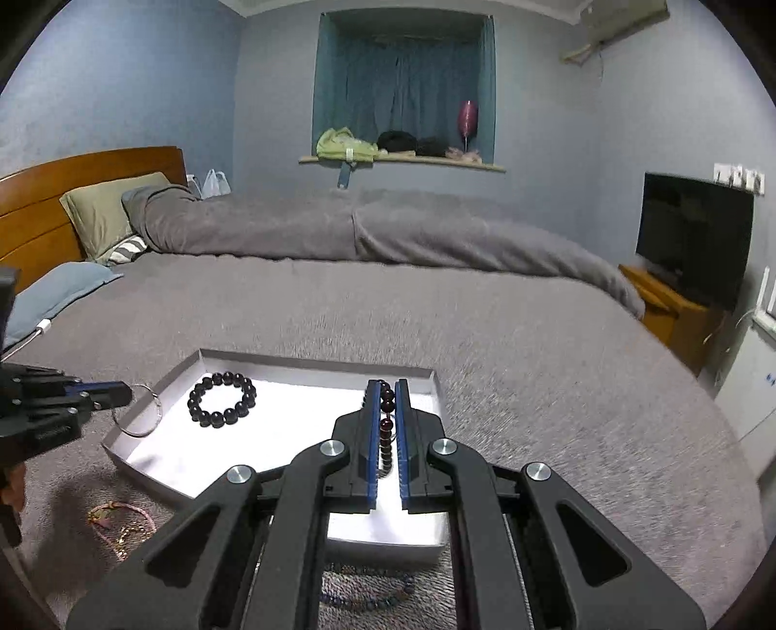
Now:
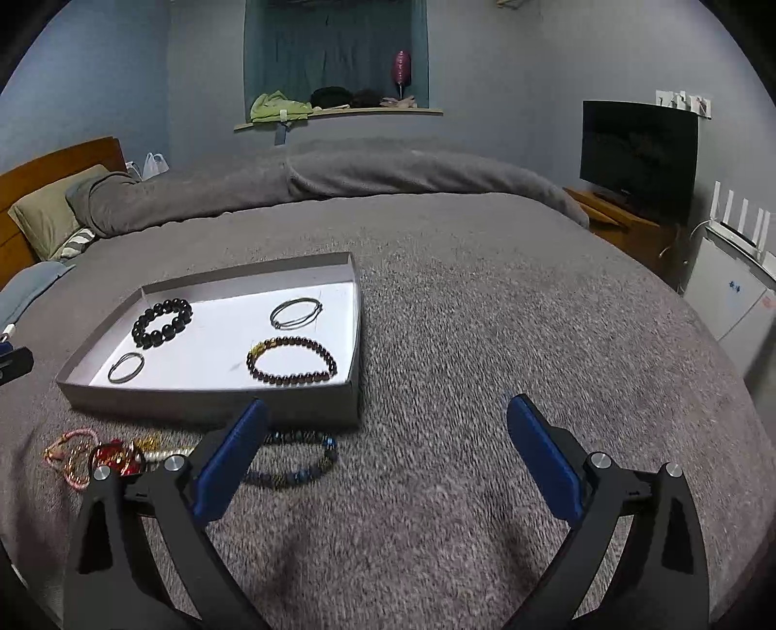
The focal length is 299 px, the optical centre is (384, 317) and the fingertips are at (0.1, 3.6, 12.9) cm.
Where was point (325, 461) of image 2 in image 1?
[402, 594]
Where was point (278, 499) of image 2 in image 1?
[355, 619]
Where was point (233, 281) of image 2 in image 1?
[302, 371]
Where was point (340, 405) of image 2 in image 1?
[426, 556]
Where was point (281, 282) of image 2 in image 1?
[355, 381]
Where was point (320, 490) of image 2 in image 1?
[395, 615]
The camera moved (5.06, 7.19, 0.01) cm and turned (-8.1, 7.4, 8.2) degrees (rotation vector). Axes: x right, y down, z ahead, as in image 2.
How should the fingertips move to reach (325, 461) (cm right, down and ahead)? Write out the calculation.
In image 1: (402, 594)
Lens distortion: too large to triangulate
Estimated depth ≈ 15.2 cm
Right of the camera ≈ -3.3 cm
Down from the camera ≈ 8.1 cm
Offset = (right, down, depth) - fingertips = (-3.3, 8.1, 15.2) - (0.1, 3.6, 12.9) = (-3.4, 4.5, 2.3) cm
Between the fingers? no
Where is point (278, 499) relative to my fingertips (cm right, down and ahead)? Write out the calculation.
In image 1: (355, 619)
Lens distortion: too large to triangulate
Estimated depth ≈ 13.5 cm
Right of the camera ≈ -5.8 cm
Down from the camera ≈ 10.1 cm
Offset = (right, down, depth) - fingertips = (-5.8, 10.1, 13.5) - (0.1, 3.6, 12.9) = (-5.9, 6.5, 0.6) cm
Between the fingers? no
